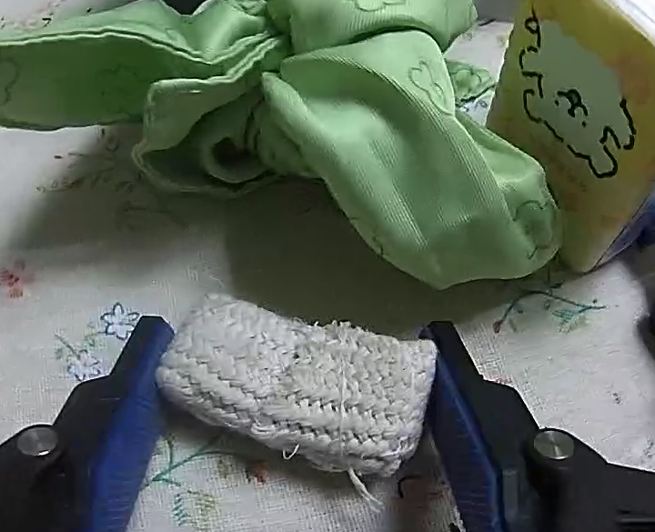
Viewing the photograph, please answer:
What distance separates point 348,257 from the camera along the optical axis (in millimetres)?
143

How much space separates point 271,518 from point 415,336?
5.4cm

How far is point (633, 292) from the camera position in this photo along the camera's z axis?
0.471ft

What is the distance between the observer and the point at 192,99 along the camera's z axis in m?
0.099

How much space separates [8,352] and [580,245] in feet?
0.481

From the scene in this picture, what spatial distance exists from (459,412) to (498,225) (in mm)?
37

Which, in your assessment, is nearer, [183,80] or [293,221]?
[183,80]

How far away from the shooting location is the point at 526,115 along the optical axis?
0.434ft

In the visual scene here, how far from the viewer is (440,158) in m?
0.099

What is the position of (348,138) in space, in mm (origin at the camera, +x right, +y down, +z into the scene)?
(4, -22, 97)

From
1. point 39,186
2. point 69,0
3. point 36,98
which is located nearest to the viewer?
point 36,98

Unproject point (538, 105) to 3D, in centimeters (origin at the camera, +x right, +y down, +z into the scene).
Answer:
(5.2, -3.8, 12.7)

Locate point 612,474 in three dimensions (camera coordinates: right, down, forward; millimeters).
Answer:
(43, 33, 74)

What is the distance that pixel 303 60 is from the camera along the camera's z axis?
10.1cm

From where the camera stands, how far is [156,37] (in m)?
0.092

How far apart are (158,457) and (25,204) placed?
3.21 inches

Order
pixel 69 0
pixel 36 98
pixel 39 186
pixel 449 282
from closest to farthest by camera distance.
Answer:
pixel 36 98 < pixel 449 282 < pixel 39 186 < pixel 69 0

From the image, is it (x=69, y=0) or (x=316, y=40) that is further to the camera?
(x=69, y=0)

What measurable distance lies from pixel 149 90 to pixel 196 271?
51mm

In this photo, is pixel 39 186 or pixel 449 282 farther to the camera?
pixel 39 186

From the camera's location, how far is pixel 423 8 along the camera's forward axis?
10.8 cm

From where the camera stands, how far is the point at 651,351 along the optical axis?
134mm

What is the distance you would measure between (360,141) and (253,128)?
0.038 metres
